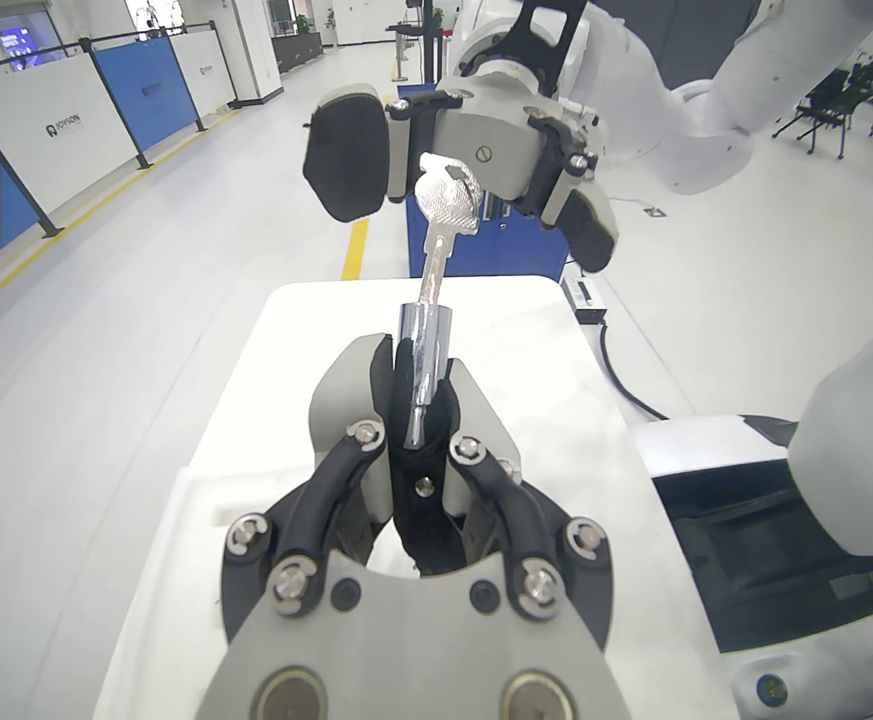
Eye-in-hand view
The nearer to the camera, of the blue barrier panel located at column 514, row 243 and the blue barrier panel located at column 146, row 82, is the blue barrier panel located at column 514, row 243.
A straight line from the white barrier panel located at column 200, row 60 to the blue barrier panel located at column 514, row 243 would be 540.9 cm long.
